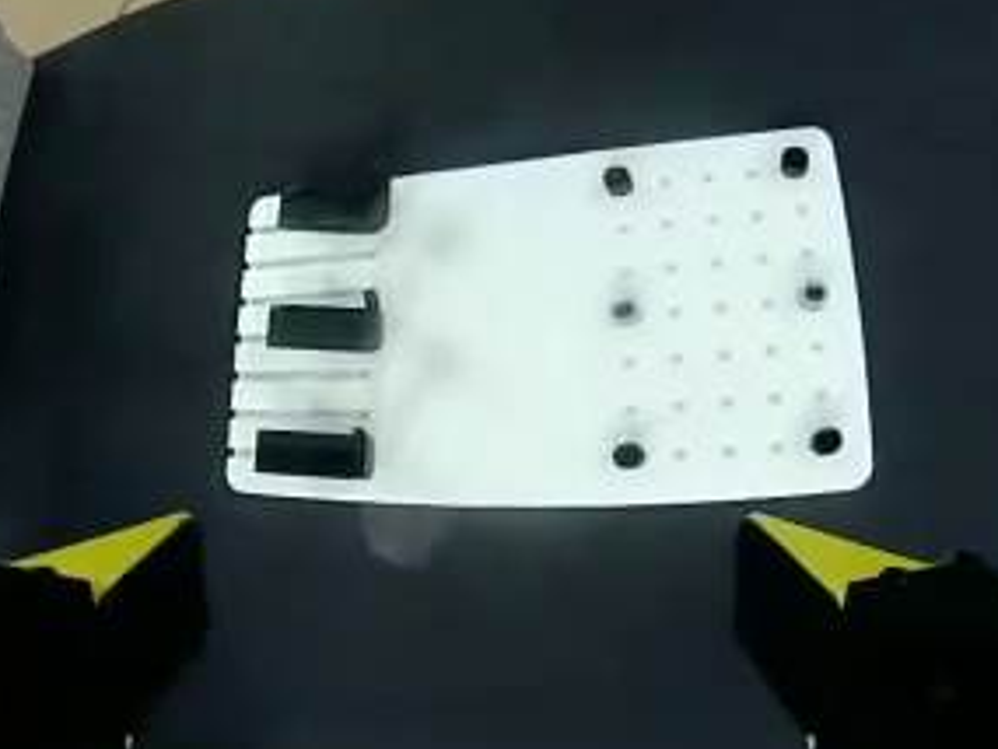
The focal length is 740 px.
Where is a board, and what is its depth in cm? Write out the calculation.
Location: (579, 334)
Edge pixels: (520, 162), (555, 507)
Size in pixels = √((555 − 520)² + (507 − 162)²) = 347 px
True size ≈ 15.8 cm
Depth = focal length × true size / size in pixels = 740 × 15.8 / 347 = 33.7 cm
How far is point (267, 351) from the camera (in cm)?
36.0
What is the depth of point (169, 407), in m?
0.378
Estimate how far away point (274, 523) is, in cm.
33.9
